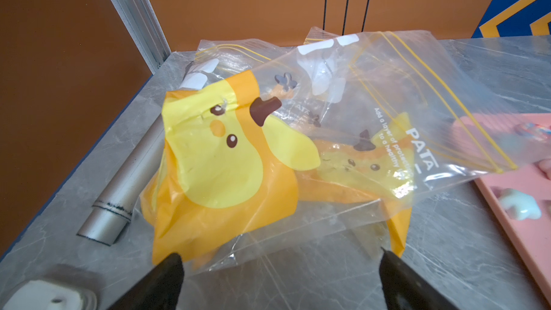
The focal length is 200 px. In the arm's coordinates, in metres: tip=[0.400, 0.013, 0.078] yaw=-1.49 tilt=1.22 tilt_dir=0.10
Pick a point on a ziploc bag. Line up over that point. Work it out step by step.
Ziploc bag: pixel (289, 117)
Spot straight below the gripper: (286, 291)
Offset right in the picture ≈ 0.005 m
Offset up in the picture ≈ 0.084 m
Picture right, in the arm's axes = (cos(yaw), sin(yaw)) = (cos(-1.49), sin(-1.49)) = (0.081, -0.997)
Picture up, in the arm's axes = (-sin(yaw), cos(yaw)) = (0.997, 0.081)
Move = offset right · picture right + offset up · picture up = 0.005 · (0.081, -0.997) + 0.084 · (0.997, 0.081) = (0.084, 0.002) m
Target = tip + move = (0.400, 0.013) + (0.084, 0.002) = (0.484, 0.015) m
Length of the move = √(0.084² + 0.002²) = 0.084 m
Lined up already (within 0.02 m)? 0.084 ≥ 0.02, so no
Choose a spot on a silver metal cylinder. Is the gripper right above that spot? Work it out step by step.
Silver metal cylinder: pixel (109, 217)
Spot straight below the gripper: (286, 291)
Offset right in the picture ≈ -0.139 m
Offset up in the picture ≈ 0.044 m
Picture right, in the arm's axes = (cos(yaw), sin(yaw)) = (cos(-1.49), sin(-1.49)) = (0.081, -0.997)
Picture up, in the arm's axes = (-sin(yaw), cos(yaw)) = (0.997, 0.081)
Move = offset right · picture right + offset up · picture up = -0.139 · (0.081, -0.997) + 0.044 · (0.997, 0.081) = (0.033, 0.142) m
Target = tip + move = (0.400, 0.013) + (0.033, 0.142) = (0.433, 0.155) m
Length of the move = √(0.033² + 0.142²) = 0.146 m
Lined up (within 0.02 m)? 0.146 ≥ 0.02, so no
